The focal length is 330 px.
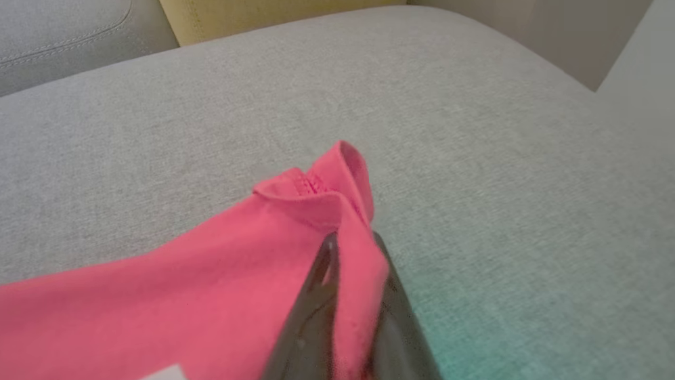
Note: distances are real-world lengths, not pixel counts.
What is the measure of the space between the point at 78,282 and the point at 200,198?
2.30 inches

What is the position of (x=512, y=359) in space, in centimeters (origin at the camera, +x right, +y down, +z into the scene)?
(6.5, 6.3, 11.6)

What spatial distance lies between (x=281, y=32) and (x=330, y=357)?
0.976 feet

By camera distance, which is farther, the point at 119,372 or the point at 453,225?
the point at 453,225

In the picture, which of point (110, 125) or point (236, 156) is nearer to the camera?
point (236, 156)

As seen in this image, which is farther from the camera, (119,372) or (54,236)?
(54,236)

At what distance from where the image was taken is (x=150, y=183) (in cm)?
17.1

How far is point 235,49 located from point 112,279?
210mm

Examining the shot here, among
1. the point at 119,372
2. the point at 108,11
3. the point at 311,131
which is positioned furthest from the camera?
the point at 108,11

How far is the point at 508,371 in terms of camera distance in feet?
0.37

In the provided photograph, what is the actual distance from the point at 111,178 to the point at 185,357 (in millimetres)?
110

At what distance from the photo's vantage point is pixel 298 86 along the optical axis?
0.23 meters

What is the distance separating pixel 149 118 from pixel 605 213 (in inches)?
10.08

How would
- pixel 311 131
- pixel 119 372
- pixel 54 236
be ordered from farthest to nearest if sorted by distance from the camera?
pixel 311 131
pixel 54 236
pixel 119 372

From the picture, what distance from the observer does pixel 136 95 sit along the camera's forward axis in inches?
9.02

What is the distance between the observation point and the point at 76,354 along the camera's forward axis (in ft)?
0.36

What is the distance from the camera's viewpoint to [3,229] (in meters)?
0.15

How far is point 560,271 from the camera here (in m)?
0.14

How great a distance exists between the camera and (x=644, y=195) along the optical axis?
0.539ft

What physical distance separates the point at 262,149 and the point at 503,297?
0.14 meters

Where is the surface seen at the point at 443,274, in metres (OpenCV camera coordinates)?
(0.045, 0.036, 0.138)

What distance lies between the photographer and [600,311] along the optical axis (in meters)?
0.13

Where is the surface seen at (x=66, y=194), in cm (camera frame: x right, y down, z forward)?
(-13.4, 0.2, 16.7)
